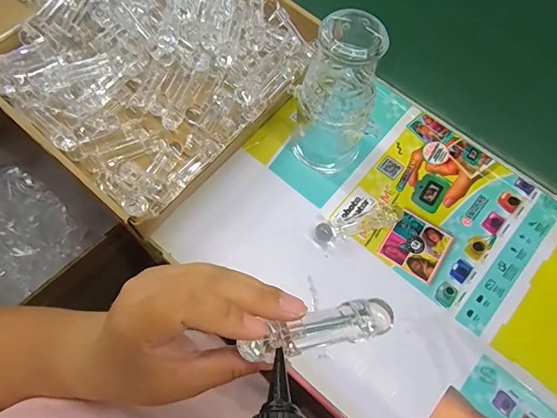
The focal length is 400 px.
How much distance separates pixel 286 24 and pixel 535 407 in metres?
0.48

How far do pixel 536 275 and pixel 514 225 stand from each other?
0.181 ft

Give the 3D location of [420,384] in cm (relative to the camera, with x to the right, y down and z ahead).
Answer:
(13.6, 16.7, 38.8)

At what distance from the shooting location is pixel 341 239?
433mm

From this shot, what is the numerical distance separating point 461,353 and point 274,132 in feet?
1.01

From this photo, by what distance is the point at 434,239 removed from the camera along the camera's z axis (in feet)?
1.44

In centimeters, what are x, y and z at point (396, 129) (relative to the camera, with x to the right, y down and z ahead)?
(14.0, -9.5, 48.3)

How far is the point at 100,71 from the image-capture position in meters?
0.45

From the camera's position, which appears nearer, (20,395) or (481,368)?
(20,395)

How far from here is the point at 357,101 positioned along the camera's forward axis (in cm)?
36.2

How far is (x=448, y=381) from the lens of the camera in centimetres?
38.8

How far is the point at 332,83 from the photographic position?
355 millimetres

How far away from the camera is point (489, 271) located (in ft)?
1.40

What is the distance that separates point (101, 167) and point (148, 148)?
0.182ft

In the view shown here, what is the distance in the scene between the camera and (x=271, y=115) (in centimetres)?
47.9

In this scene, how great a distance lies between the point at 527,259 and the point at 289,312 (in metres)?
0.34

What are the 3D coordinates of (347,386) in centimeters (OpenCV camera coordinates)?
(6.7, 17.1, 39.2)

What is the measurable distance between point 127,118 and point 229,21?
164mm

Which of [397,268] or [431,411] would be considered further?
[397,268]

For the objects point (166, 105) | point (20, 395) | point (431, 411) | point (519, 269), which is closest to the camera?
point (20, 395)

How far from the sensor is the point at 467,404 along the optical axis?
381 mm

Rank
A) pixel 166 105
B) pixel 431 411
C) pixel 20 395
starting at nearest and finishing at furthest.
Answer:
pixel 20 395 → pixel 431 411 → pixel 166 105

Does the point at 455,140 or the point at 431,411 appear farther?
the point at 455,140
